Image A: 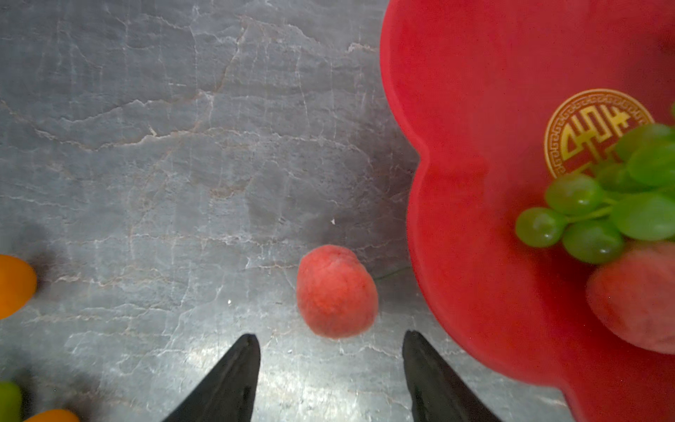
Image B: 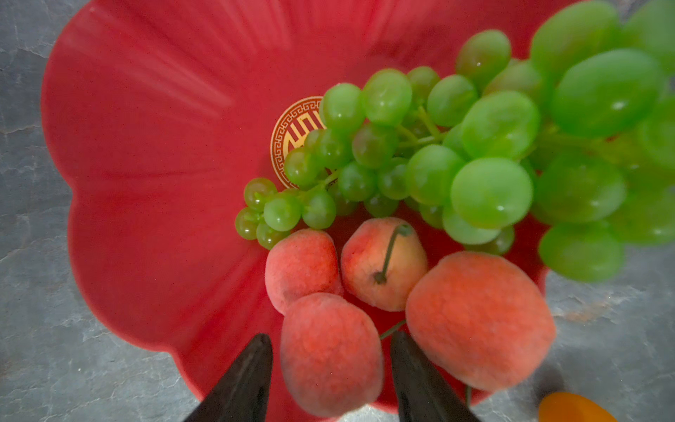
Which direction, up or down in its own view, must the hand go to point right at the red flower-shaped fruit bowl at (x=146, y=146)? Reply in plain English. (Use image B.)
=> Nudge it up.
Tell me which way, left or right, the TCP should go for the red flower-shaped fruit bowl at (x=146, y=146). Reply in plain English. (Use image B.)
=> Pretty sure it's left.
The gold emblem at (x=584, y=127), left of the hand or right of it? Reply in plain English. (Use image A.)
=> The gold emblem at (x=584, y=127)? right.
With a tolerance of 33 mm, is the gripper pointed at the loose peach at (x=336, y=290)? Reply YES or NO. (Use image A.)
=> YES
